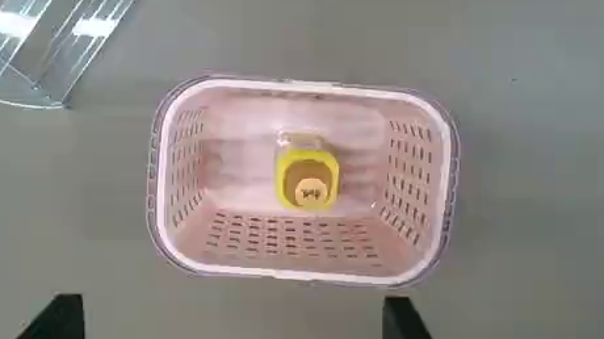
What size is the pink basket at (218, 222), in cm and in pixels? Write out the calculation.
Physical size ≈ 29.5 cm
Edges: (150, 171), (453, 191)
Apparent size = sqrt((453 - 150)^2 + (191 - 171)^2) = 304 px
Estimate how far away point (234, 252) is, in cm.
54.5
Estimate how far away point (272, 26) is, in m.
0.654
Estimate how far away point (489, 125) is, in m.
0.665
